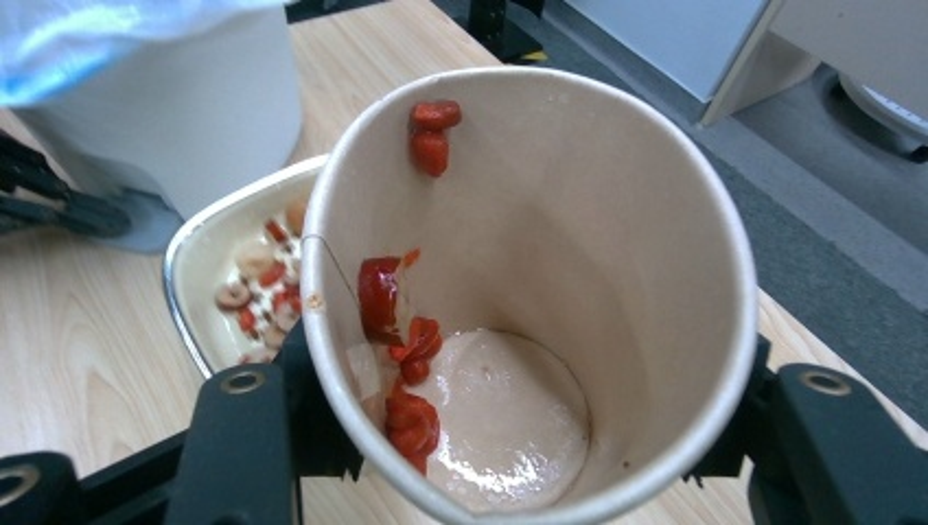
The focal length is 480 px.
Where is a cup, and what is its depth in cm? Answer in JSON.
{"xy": [548, 272], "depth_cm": 15.6}
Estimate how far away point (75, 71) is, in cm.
22.3
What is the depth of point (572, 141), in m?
0.112
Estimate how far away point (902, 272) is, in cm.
120.5
